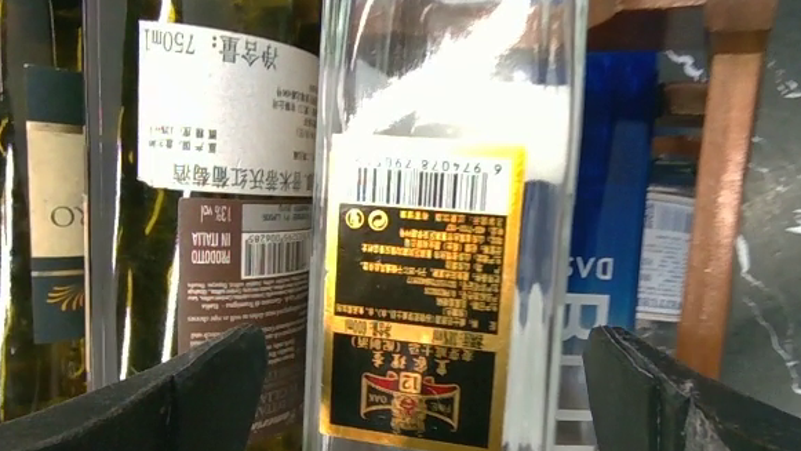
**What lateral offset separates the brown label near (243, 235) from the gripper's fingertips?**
Left 55 millimetres.

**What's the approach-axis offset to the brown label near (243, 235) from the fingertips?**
40 millimetres.

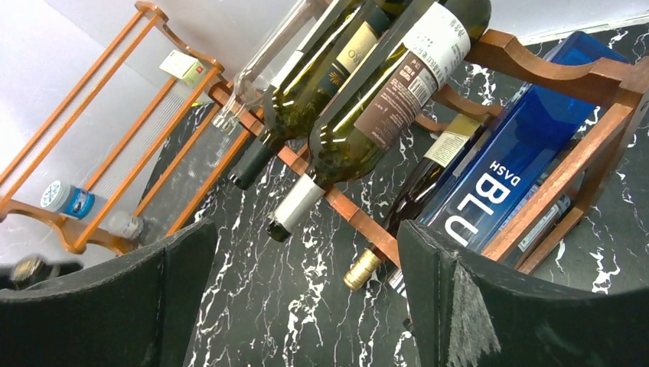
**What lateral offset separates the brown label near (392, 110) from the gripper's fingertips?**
Right 69 millimetres.

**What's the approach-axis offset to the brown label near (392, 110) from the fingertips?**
152 millimetres.

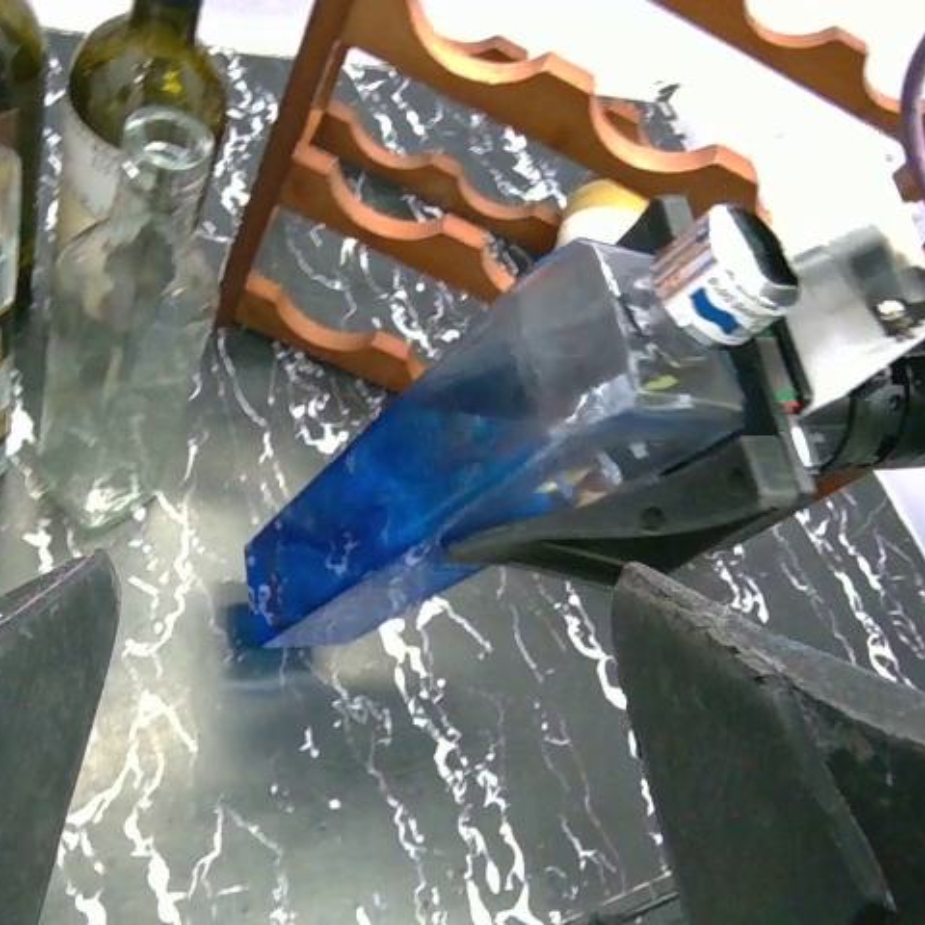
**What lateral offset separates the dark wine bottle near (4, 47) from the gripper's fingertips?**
Left 156 millimetres.

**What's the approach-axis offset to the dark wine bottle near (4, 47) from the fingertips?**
286 millimetres.

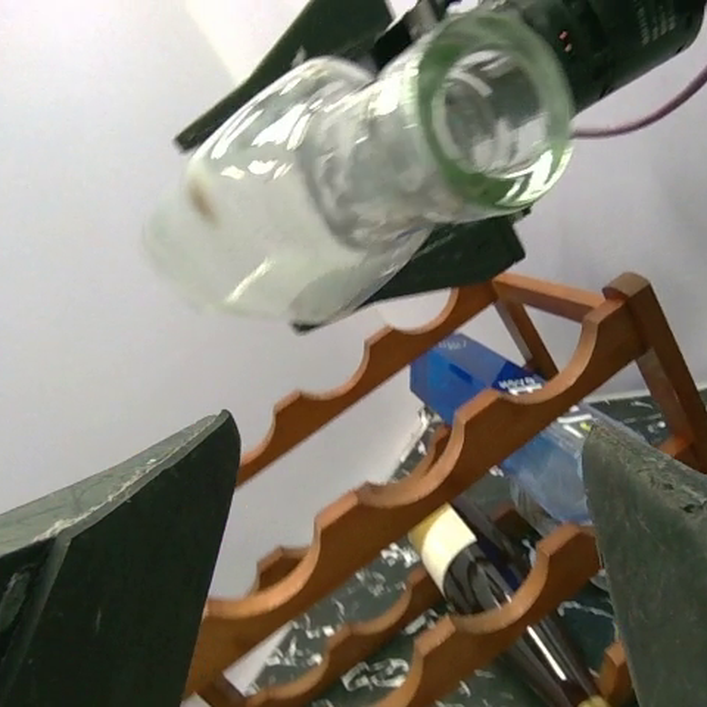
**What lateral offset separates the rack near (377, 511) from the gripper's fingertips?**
Left 18 millimetres.

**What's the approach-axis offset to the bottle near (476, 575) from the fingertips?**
115 millimetres.

